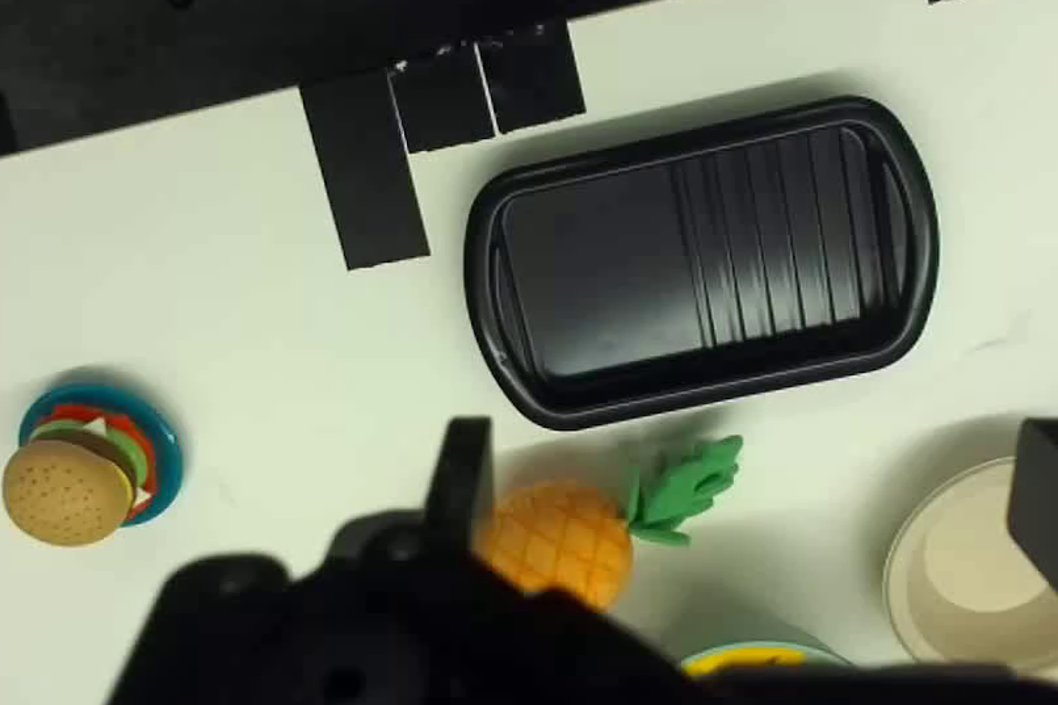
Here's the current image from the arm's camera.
(1) Please estimate the real-world length of the black tray, taking its longest visible dimension.
Options: 111 millimeters | 171 millimeters | 262 millimeters | 72 millimeters
Solution: 262 millimeters
(2) I'm wondering whether the black tray is less wide than 72 millimeters.
Options: No | Yes
Solution: No
(3) In this picture, how far from the camera is the toy pineapple?
Options: 74 millimeters | 277 millimeters | 143 millimeters | 535 millimeters
Solution: 535 millimeters
(4) Estimate the distance from the camera to the black tray.
Options: 996 millimeters | 550 millimeters | 1805 millimeters
Solution: 550 millimeters
